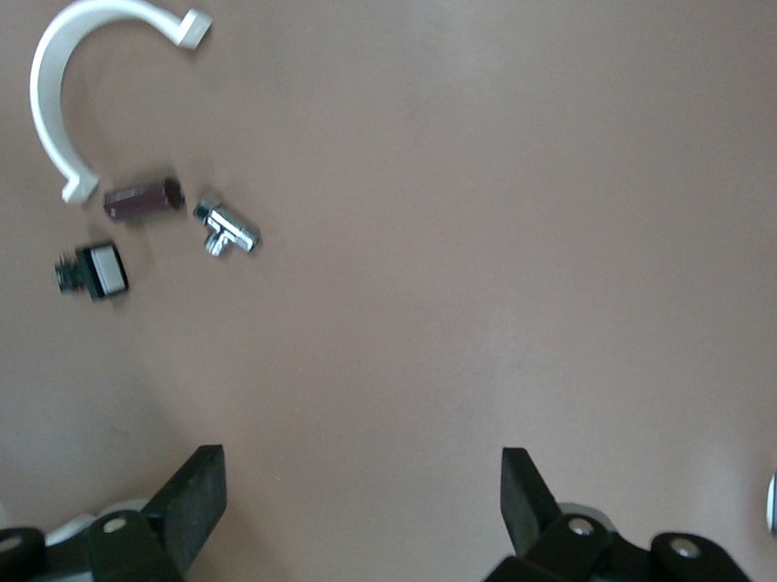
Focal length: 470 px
In this image, the small metal fitting at <231, 229> sits on the gripper's left.
The approach depth from the fingertips to the small metal fitting at <231, 229> is about 252 mm.
